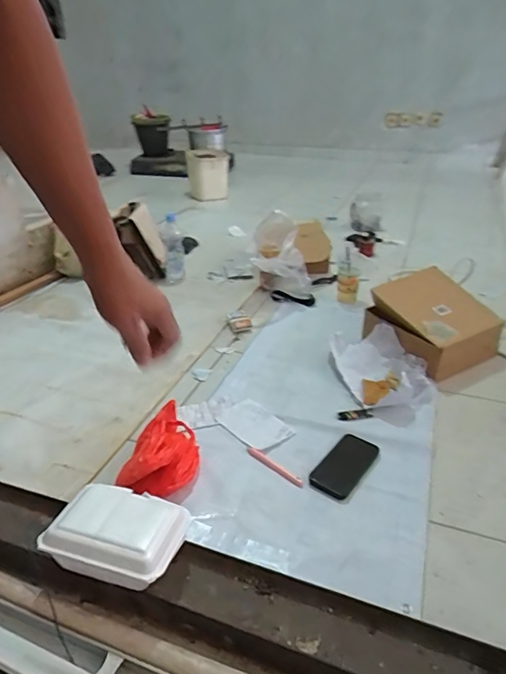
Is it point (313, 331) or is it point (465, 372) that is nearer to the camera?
point (465, 372)

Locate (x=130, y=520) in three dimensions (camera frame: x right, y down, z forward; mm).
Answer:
(-171, 256, 663)

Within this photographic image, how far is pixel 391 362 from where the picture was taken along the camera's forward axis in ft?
3.68

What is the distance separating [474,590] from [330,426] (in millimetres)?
397

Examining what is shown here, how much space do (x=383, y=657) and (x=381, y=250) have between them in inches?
63.78

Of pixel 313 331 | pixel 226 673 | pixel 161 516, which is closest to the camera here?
pixel 226 673

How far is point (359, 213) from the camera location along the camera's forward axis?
212.2cm

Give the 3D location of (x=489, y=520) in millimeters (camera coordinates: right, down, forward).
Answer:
(401, 310, 804)

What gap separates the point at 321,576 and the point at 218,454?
1.031ft

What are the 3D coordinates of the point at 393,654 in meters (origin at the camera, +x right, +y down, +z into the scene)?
(0.178, 0.402, 0.600)

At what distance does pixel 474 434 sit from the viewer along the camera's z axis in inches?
39.50

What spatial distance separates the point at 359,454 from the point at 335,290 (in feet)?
2.46

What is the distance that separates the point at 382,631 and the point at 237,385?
62.2 cm

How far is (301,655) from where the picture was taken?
0.58 meters

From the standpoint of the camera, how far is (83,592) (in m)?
0.69

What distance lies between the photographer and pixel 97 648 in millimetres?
628

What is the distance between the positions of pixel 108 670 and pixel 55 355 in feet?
2.80

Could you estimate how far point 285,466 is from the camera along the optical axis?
0.91 metres

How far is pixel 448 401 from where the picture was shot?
3.560ft

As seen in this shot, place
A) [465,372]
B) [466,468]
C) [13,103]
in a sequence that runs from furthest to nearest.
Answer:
[465,372] → [466,468] → [13,103]

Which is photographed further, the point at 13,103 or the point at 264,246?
the point at 264,246

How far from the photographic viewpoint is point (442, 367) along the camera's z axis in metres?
1.13

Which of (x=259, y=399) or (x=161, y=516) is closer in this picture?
(x=161, y=516)
